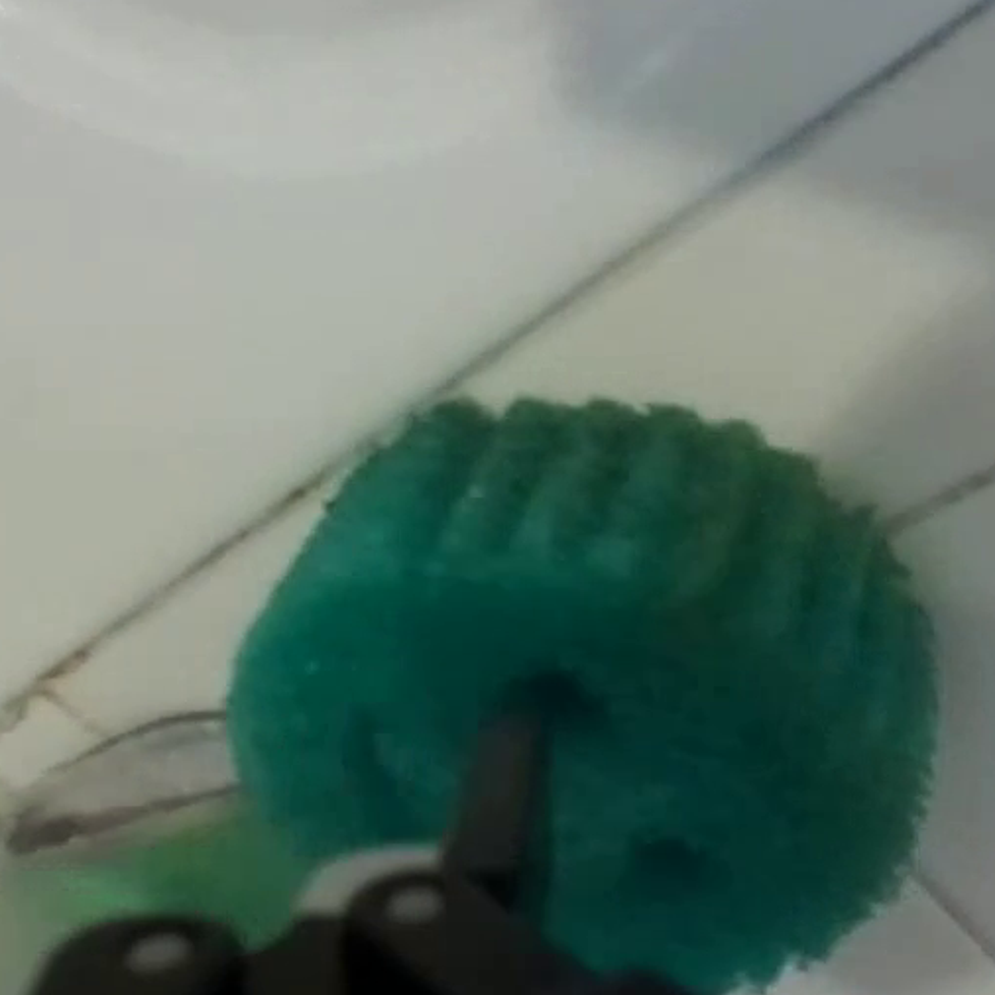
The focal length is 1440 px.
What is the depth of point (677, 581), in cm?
17.4
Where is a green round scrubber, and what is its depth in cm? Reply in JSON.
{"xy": [592, 545], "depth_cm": 17.6}
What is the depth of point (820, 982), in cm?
27.2
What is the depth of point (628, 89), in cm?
17.6
